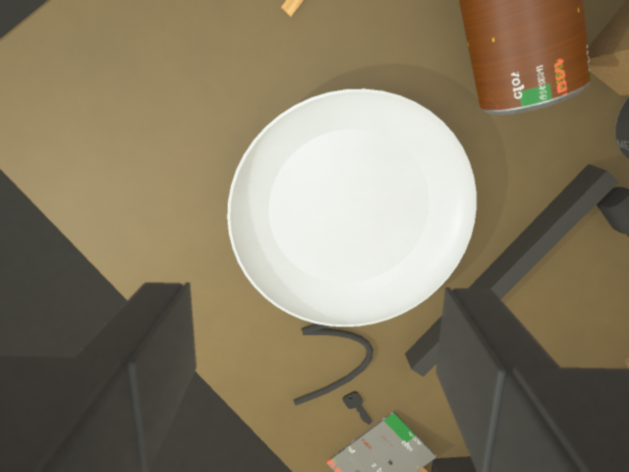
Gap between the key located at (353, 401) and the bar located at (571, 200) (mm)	66
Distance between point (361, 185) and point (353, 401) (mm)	235
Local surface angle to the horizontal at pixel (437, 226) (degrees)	24
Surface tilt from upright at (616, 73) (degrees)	0
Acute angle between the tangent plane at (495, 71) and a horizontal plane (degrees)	59
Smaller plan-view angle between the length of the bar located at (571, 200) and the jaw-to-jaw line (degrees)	53
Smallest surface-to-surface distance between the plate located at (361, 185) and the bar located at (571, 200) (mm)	41
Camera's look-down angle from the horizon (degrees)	68
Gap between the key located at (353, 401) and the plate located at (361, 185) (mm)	100
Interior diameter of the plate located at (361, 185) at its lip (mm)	203
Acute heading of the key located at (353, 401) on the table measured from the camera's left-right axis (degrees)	60
